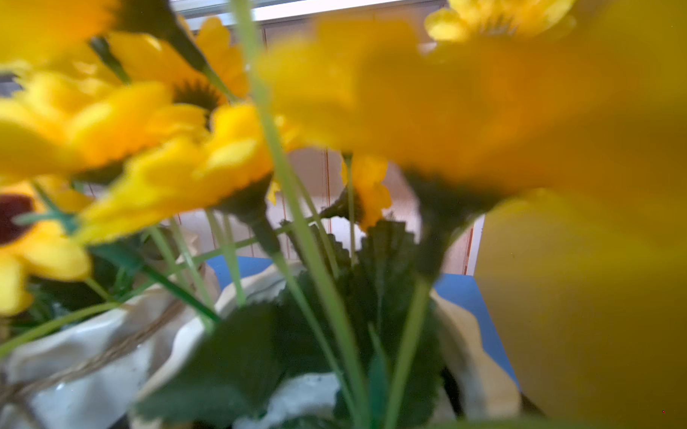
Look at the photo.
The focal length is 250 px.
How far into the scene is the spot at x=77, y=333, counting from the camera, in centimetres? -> about 13 centimetres
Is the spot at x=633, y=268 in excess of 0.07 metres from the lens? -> yes
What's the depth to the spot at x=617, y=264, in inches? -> about 4 inches
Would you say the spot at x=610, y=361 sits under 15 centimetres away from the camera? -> yes
